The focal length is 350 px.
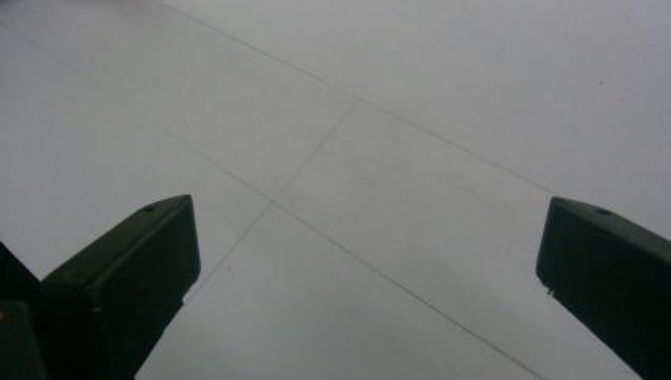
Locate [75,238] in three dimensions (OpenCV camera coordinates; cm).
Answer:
(-15.3, 2.9, 20.1)

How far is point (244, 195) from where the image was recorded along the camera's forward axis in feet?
0.679

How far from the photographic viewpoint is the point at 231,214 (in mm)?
202

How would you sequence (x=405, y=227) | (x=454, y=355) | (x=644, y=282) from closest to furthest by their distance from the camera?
1. (x=644, y=282)
2. (x=454, y=355)
3. (x=405, y=227)

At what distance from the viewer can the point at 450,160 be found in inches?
8.21

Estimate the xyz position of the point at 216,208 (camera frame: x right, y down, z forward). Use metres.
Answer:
(-0.071, 0.011, 0.204)

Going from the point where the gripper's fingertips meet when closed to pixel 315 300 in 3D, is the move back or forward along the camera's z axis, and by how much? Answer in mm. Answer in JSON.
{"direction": "forward", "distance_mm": 64}

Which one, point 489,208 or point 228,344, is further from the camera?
point 489,208

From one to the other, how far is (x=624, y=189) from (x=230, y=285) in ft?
0.740

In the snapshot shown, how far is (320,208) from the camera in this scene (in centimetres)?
20.0

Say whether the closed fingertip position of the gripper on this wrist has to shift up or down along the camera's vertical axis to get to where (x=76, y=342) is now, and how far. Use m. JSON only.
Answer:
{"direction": "down", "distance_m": 0.019}

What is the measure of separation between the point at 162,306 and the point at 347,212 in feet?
0.433

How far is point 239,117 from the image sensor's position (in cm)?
23.5

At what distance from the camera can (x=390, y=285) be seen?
0.582 ft

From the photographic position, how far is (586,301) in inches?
3.05

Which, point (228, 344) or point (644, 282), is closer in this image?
point (644, 282)

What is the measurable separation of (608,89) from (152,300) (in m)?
0.282

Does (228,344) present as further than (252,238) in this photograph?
No

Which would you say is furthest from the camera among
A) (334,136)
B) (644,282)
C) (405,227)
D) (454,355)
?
(334,136)

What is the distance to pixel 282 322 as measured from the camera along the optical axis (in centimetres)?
17.2

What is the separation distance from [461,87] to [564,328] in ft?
0.508

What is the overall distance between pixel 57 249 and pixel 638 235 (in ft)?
0.848

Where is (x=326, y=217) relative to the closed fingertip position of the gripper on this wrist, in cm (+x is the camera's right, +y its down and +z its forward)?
(-1.3, 1.0, 8.5)

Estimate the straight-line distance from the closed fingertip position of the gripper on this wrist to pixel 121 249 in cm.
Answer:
6.9

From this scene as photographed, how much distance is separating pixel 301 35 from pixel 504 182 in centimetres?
18.4

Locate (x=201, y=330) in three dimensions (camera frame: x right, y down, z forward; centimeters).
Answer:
(-6.7, 7.1, 17.3)

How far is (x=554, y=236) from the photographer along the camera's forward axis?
0.086 metres
